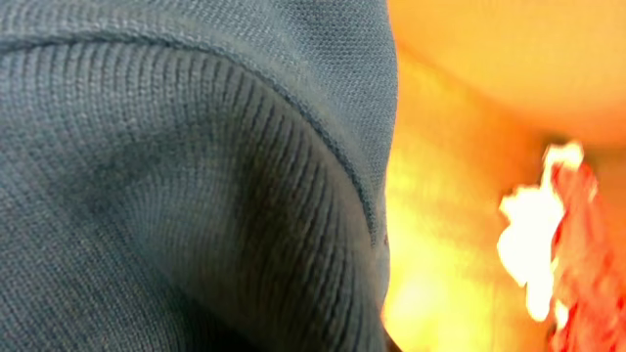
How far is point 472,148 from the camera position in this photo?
0.481m

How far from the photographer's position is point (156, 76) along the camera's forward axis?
74 millimetres

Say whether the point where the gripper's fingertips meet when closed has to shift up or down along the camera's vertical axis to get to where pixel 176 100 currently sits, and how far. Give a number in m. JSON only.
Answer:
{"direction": "up", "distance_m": 0.052}

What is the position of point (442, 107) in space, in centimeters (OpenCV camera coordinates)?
(18.4, -9.9, 45.0)

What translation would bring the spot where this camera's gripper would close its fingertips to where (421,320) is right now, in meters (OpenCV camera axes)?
(0.128, 0.136, 0.278)

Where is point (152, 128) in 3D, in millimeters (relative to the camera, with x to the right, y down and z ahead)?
(-39, -12, 76)

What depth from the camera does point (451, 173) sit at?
443 millimetres

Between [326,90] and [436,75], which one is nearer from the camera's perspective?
[326,90]

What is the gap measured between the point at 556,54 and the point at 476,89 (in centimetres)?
11.6

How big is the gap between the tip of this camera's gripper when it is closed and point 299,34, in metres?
0.077

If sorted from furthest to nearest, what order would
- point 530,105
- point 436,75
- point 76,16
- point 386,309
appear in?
point 530,105 → point 436,75 → point 386,309 → point 76,16

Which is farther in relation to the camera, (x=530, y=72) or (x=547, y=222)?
(x=547, y=222)

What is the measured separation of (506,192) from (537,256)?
0.395 ft

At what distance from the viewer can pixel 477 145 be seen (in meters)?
0.489

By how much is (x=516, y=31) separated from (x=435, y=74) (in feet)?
0.369

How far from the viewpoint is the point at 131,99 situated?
7.4 cm

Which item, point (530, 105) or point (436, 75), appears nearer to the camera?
point (436, 75)

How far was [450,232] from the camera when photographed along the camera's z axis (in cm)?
42.5

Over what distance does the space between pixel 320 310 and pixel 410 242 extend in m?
0.342

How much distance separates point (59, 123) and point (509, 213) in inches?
22.81

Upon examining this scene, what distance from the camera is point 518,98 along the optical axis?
0.499 m

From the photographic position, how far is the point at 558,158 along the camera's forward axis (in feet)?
1.980

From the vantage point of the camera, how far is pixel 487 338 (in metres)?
0.441

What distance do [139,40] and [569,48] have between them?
1.537 feet

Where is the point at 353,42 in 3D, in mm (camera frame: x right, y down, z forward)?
(13, -44, 103)

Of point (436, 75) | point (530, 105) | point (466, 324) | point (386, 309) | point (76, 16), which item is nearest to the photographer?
point (76, 16)

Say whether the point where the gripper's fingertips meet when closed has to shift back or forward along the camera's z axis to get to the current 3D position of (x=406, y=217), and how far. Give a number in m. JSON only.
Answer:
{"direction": "forward", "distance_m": 0.286}
